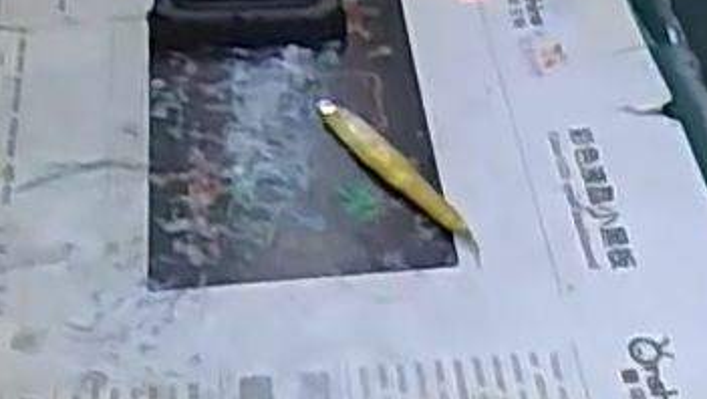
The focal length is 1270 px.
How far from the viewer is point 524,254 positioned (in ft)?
1.97

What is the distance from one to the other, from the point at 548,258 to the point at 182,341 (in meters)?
0.17

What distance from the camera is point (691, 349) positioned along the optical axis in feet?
1.84

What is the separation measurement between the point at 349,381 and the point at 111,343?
0.11m

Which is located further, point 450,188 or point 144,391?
point 450,188

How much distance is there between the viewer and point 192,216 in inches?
24.50

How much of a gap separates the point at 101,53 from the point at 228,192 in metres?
0.14

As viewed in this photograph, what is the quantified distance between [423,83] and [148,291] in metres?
0.20

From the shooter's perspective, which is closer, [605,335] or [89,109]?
[605,335]

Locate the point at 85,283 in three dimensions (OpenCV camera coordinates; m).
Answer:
(-0.127, 0.040, 0.595)

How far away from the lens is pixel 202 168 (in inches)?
25.42

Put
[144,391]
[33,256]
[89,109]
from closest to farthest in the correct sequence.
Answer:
[144,391]
[33,256]
[89,109]

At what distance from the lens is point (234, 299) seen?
58.6cm

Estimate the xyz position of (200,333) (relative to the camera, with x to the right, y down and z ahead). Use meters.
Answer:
(-0.069, 0.061, 0.572)

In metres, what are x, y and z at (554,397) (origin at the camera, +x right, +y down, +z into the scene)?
(0.086, 0.085, 0.548)

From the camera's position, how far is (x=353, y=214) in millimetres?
624

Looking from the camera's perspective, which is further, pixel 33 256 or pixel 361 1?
pixel 361 1

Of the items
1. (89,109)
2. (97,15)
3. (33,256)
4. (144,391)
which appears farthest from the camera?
(97,15)

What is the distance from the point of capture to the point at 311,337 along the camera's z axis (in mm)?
569

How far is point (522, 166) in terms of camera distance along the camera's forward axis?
0.65m

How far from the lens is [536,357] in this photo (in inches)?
21.98

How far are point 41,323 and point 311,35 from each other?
0.23 m
